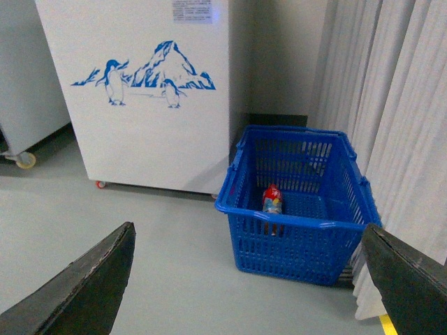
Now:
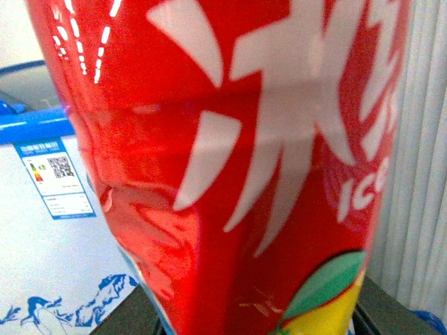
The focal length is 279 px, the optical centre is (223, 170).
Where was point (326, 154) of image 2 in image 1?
out of view
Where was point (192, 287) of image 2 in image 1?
out of view
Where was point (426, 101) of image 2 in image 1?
out of view
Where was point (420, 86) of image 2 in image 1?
out of view
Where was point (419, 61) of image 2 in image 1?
out of view
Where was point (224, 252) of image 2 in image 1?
out of view
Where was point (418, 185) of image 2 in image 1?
out of view
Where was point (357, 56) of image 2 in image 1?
out of view
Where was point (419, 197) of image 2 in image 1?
out of view
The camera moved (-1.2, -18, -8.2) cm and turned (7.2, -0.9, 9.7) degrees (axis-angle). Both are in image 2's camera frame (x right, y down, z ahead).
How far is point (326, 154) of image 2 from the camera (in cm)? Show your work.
Same point in image 1: out of view, so can't triangulate
Estimated depth ≈ 6.5 cm
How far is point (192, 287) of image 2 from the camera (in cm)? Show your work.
Same point in image 1: out of view, so can't triangulate
Estimated depth ≈ 6.4 cm
